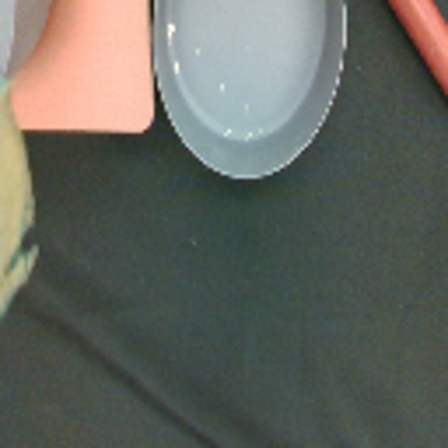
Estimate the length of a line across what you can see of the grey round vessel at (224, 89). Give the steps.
Physical size ≈ 12.1 cm
Endpoints: (159, 89), (334, 89)
Apparent size = 334 − 159 = 175 px
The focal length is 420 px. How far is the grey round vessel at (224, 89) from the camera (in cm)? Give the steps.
Depth = focal length × physical size ÷ apparent size = 420 × 12.1 ÷ 175 = 29.0 cm
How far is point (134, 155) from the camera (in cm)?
32.6
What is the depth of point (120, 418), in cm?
39.9
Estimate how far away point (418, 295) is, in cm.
36.4
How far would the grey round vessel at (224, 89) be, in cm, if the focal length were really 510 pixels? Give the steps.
Depth = focal length × physical size ÷ apparent size = 510 × 12.1 ÷ 175 = 35.3 cm
